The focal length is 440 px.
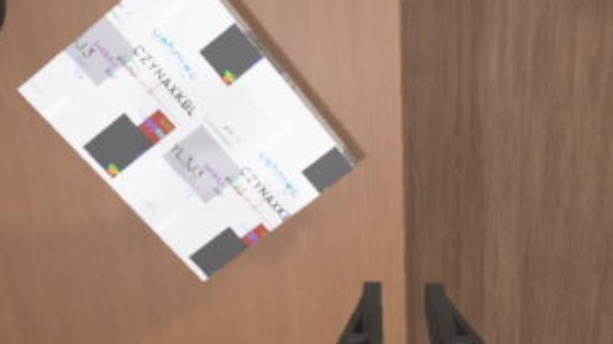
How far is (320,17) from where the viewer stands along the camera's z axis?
0.411 m

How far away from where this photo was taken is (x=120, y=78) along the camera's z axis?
1.363 feet

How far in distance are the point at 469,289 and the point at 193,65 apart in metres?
1.239

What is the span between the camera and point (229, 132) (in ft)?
1.379

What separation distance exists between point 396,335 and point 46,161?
410 millimetres

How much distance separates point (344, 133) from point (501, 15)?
3.001ft

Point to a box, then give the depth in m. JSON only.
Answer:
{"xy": [190, 117], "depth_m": 0.420}

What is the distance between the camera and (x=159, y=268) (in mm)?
512

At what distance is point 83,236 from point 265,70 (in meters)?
0.269

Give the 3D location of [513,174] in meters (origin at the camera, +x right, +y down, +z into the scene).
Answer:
(0.615, 0.009, 1.244)

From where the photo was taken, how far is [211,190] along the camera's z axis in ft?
1.444

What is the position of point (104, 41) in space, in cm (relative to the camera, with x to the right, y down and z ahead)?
(-17.3, -11.5, 40.7)

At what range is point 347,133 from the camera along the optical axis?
0.444 metres

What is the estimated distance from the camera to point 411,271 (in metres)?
1.375

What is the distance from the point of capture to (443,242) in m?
1.334
